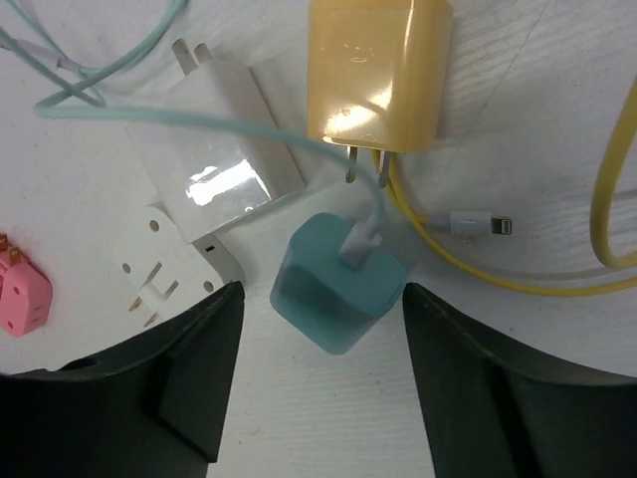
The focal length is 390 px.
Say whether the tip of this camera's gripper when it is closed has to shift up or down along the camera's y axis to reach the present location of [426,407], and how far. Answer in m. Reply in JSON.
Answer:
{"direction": "down", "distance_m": 0.030}

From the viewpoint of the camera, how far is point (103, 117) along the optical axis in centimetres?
20.0

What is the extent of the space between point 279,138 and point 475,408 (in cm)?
11.7

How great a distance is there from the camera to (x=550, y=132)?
0.127 metres

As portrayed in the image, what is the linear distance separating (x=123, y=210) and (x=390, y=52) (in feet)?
0.560

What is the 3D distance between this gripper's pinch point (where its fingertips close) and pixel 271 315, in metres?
0.057

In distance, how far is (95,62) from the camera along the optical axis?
0.625 ft

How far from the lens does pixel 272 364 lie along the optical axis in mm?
208

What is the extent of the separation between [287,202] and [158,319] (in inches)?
4.57

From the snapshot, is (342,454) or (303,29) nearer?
(303,29)

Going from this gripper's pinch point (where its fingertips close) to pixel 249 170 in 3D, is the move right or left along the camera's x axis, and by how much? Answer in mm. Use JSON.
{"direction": "left", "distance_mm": 27}

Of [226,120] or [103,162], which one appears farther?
[103,162]

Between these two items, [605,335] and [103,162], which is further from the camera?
[103,162]

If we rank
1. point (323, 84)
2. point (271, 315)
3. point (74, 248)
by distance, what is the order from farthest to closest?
point (74, 248) > point (271, 315) > point (323, 84)

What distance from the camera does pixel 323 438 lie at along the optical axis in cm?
21.0

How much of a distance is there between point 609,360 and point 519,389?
113mm

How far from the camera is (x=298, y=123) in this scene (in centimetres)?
15.9

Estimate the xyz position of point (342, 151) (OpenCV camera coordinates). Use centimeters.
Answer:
(0.6, -3.7, 15.5)

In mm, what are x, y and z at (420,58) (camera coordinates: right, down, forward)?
(26, -52, 109)

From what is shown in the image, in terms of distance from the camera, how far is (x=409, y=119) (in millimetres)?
115

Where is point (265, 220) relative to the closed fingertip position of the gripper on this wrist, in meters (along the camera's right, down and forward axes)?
(-0.027, -0.029, 0.032)

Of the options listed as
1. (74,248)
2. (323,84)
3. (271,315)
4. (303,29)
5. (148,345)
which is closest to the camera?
(148,345)

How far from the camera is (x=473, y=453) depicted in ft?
0.261

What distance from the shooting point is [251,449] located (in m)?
0.236

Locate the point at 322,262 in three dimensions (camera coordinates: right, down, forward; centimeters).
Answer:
(-0.1, 0.6, 13.4)

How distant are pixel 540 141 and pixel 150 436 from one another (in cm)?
13.8

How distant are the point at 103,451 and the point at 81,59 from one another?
0.202m
